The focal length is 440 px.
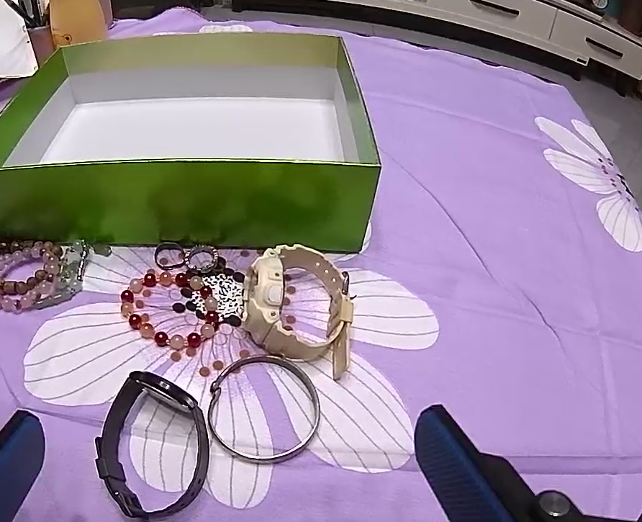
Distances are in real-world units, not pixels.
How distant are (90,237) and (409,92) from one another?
0.363 m

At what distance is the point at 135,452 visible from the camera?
19.6 cm

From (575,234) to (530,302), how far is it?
4.25 inches

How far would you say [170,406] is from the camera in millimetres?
216

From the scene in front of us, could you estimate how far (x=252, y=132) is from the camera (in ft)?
1.231

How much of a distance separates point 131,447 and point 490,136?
423 millimetres

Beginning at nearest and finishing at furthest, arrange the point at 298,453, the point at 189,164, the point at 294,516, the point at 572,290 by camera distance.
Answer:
the point at 294,516, the point at 298,453, the point at 189,164, the point at 572,290

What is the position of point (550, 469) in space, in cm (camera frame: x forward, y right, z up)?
(21.5, 14.1, -11.6)

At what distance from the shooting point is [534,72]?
5.565 ft

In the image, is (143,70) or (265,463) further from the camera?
(143,70)

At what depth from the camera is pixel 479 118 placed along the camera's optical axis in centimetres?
44.8

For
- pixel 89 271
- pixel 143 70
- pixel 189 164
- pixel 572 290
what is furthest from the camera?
pixel 143 70

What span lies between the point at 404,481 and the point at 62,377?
7.79 inches

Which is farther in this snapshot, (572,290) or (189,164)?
(572,290)

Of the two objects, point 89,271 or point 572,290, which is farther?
point 572,290

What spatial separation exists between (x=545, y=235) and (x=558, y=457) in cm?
18.5

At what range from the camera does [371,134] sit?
0.264 m

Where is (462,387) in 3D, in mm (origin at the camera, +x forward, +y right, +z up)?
(244, 85, -72)

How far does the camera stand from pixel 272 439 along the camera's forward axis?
0.698 ft

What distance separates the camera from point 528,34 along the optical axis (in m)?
1.648

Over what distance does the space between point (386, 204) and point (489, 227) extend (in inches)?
3.39

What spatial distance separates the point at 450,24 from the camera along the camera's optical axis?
169.8cm

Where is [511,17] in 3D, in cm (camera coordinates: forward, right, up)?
(160.5, 88.4, 104.9)
